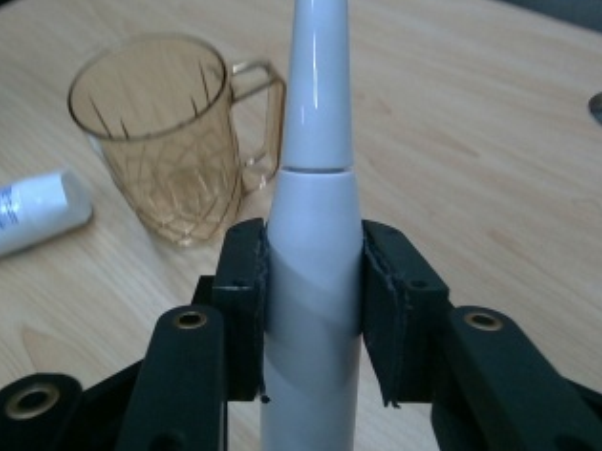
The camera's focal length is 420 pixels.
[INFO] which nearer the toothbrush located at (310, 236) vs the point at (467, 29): the toothbrush located at (310, 236)
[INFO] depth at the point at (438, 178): 28.4 centimetres
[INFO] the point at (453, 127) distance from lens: 31.0 centimetres
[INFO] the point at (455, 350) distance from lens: 6.8 centimetres
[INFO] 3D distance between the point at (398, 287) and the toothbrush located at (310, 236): 2.1 centimetres
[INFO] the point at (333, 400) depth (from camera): 9.6 centimetres
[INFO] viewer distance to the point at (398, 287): 7.8 centimetres
